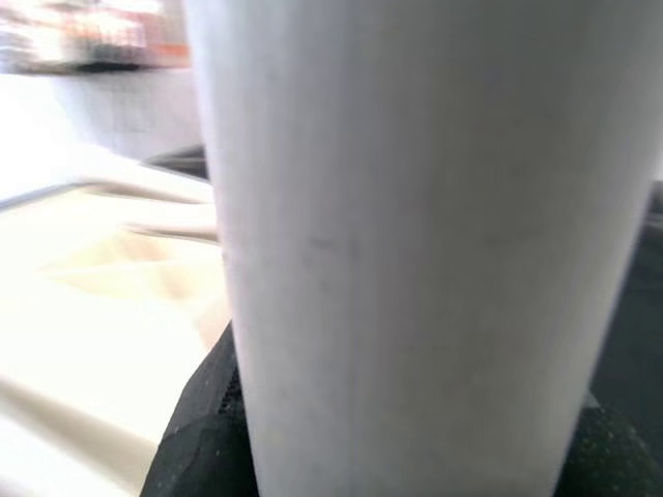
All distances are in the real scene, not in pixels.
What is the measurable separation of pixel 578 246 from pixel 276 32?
3.9 cm

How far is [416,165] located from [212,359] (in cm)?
5.1

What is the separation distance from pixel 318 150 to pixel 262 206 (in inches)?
0.41

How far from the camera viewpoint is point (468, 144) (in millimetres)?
40

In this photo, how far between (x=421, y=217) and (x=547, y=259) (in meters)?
0.015

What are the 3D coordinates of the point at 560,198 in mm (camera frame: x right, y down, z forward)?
(24, -4, 43)

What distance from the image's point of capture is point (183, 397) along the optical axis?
0.219 feet

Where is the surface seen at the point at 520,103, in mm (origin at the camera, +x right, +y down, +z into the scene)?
(17, -13, 38)

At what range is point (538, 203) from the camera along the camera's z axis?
4.2 cm

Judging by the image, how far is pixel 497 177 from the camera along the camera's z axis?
0.134 feet

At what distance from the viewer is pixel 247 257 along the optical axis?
0.054m

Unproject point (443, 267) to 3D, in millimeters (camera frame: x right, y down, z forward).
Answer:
(12, 3, 44)

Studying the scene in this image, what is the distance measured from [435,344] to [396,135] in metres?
0.024

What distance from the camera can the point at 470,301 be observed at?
0.046 m

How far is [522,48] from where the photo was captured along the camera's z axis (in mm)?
37

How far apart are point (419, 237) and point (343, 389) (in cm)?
2.3

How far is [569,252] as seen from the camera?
46 mm

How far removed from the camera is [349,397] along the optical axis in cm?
5.3
